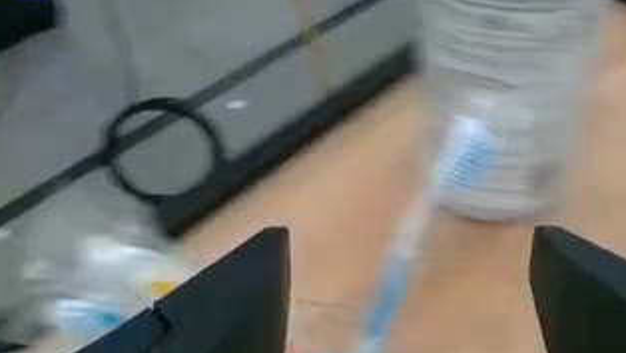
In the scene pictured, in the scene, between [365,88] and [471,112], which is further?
[365,88]

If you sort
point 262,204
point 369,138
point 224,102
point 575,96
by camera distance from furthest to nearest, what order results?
1. point 224,102
2. point 369,138
3. point 262,204
4. point 575,96

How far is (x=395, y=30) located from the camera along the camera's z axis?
84.87 inches

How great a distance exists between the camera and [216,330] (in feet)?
0.236

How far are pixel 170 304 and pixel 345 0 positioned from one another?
2.351 m

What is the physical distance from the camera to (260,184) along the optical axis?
0.478m

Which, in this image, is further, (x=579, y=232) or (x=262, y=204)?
(x=262, y=204)

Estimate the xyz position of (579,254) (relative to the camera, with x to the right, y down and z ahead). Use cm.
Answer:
(3.8, 1.1, 9.1)

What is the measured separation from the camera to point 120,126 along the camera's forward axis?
1567mm

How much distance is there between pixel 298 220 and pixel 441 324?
123 millimetres

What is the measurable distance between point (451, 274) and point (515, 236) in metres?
0.053

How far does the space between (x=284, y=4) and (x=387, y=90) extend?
1899 millimetres

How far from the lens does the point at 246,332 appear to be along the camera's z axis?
0.081 metres

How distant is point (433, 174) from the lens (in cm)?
43.1

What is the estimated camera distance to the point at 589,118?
493 millimetres

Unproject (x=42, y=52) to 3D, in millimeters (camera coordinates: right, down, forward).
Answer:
(-932, -430, 2258)

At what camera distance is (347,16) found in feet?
7.386

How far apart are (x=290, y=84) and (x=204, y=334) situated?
6.365 feet

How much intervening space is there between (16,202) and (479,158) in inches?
63.22

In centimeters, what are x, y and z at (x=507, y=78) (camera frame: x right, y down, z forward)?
(10.6, -5.3, 34.5)

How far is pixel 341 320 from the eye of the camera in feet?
1.271

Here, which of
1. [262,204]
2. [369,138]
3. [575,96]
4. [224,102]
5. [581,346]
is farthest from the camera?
[224,102]

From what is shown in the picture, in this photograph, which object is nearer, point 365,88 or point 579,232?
point 579,232
